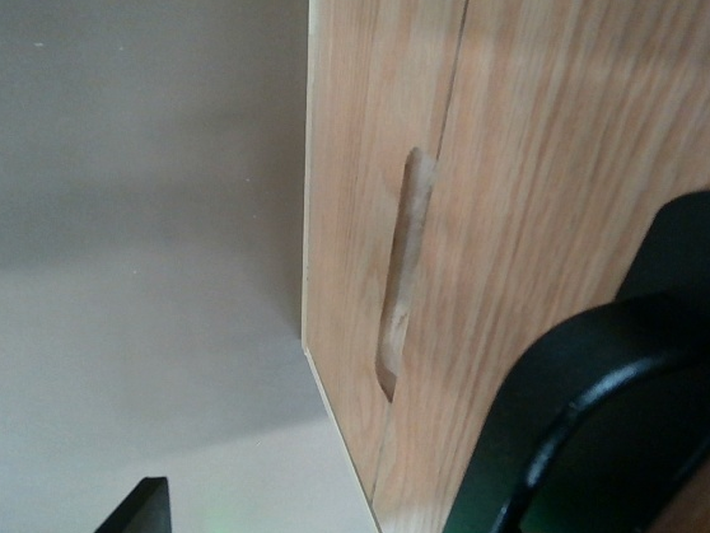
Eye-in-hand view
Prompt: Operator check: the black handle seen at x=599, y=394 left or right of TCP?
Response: My answer: right.

